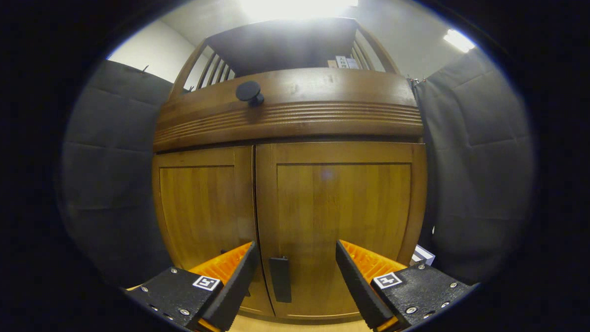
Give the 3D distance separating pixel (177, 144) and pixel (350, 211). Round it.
The distance from pixel (177, 144) to pixel (350, 211) is 36 centimetres.
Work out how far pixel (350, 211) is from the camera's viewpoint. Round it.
The z-distance from the camera to pixel (350, 211) is 21 centimetres.
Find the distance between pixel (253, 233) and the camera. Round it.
Measured from the camera, pixel (253, 233) is 23 centimetres away.
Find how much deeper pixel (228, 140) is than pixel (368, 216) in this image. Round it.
The depth offset of pixel (228, 140) relative to pixel (368, 216) is 4 centimetres.
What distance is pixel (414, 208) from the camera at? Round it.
The estimated depth of pixel (414, 208) from the camera is 19 centimetres.
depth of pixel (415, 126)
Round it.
The camera sees pixel (415, 126) at a depth of 19 centimetres.
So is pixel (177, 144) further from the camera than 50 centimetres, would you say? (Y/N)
N
